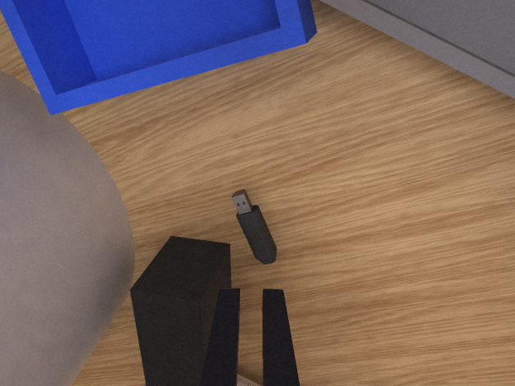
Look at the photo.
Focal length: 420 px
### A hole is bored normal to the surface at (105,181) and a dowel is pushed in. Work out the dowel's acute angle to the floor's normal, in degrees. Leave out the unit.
86

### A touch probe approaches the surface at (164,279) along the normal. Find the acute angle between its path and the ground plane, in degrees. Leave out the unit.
0

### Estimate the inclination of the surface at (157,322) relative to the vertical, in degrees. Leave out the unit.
90

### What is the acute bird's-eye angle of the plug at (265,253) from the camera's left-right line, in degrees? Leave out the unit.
68

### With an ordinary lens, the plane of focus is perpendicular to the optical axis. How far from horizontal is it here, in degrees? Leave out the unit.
29

